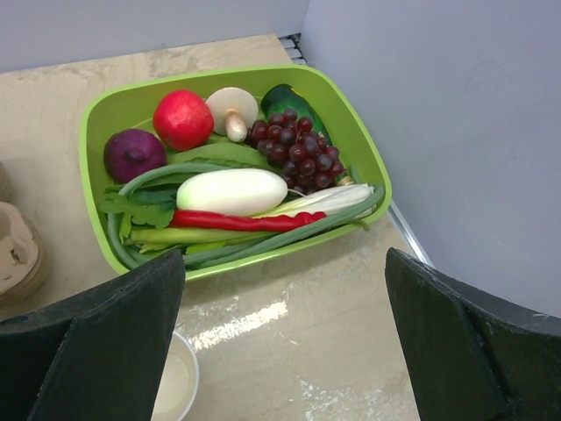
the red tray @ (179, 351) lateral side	no red tray in view
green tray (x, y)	(88, 157)
